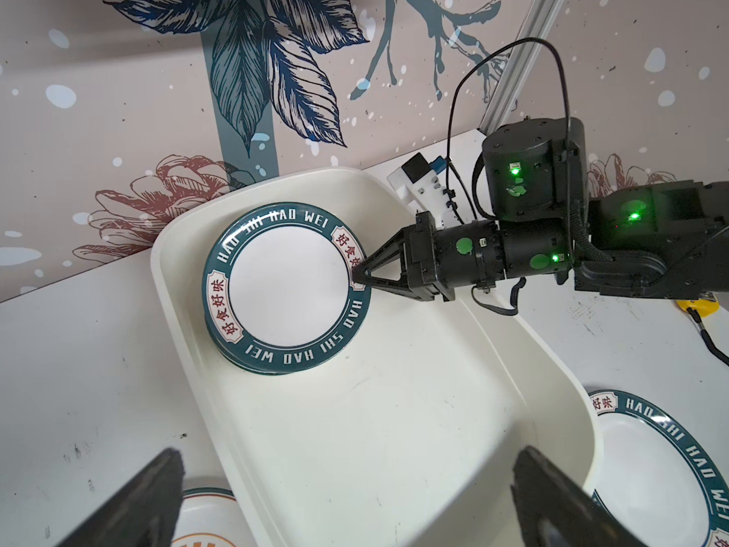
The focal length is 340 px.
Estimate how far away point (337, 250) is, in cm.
42.5
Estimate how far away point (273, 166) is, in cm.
56.3
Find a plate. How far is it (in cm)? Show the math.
Location: (286, 306)
Opposite edges: (271, 204), (298, 370)
Apparent size = sqrt((298 - 271)^2 + (370 - 204)^2) = 168 px
True size ≈ 18.7 cm
Depth = focal length * true size / apparent size = 340 * 18.7 / 168 = 37.8 cm
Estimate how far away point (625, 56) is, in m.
0.60
